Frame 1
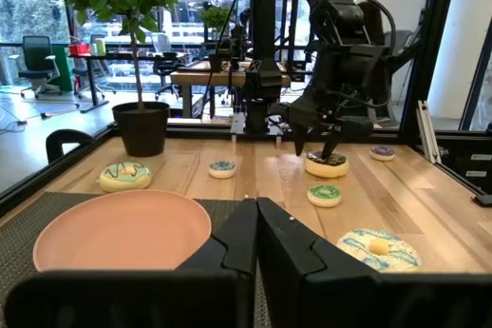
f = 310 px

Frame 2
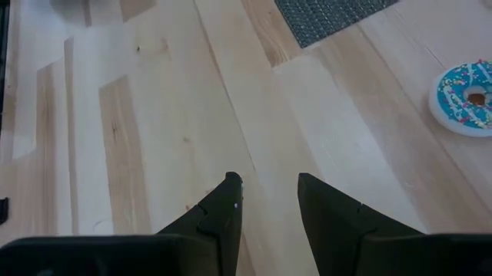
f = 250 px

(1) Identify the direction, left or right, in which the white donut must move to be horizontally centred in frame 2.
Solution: left
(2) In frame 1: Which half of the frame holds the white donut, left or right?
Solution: right
